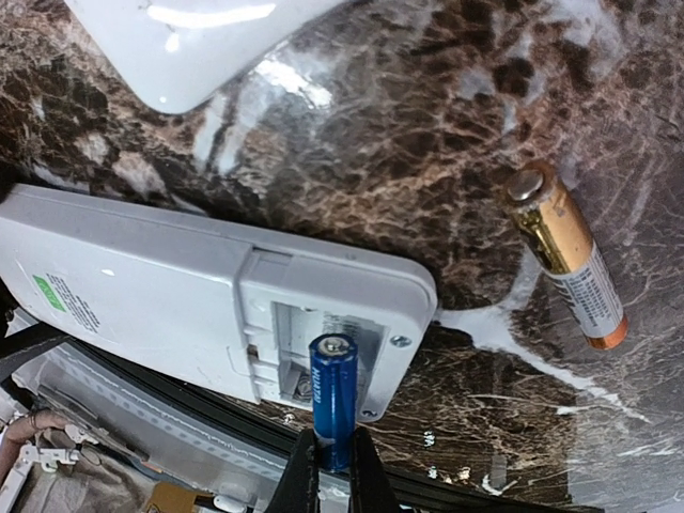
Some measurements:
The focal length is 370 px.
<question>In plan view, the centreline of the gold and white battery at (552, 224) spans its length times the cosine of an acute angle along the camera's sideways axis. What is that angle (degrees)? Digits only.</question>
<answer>44</answer>
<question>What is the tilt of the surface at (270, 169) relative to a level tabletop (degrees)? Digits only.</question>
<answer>0</answer>
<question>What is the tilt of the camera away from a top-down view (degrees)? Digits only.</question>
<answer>44</answer>
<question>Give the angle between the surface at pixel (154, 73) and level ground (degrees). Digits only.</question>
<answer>5</answer>
